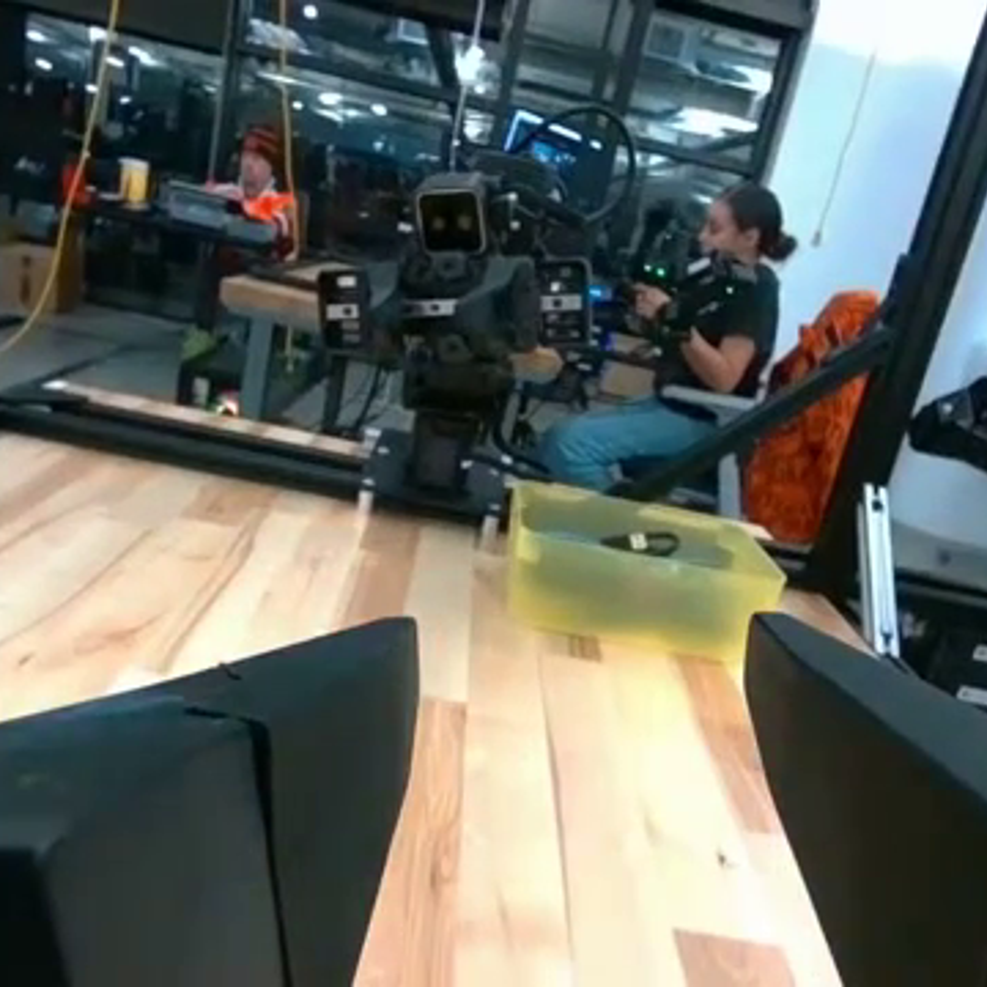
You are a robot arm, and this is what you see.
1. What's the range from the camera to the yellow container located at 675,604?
It's 23.8 inches away.
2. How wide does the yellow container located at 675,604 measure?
I'd say 7.3 inches.
